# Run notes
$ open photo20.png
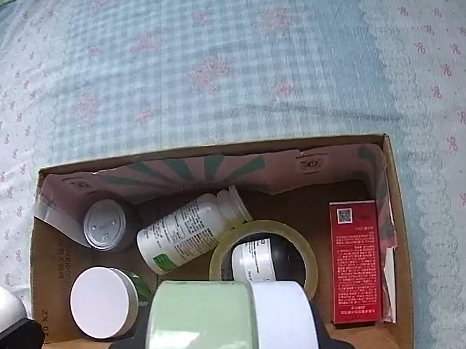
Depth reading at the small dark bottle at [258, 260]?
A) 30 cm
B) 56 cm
A
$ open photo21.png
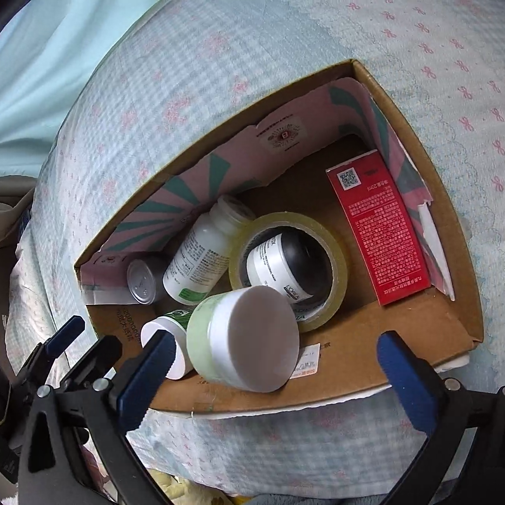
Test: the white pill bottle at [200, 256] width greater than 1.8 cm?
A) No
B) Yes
B
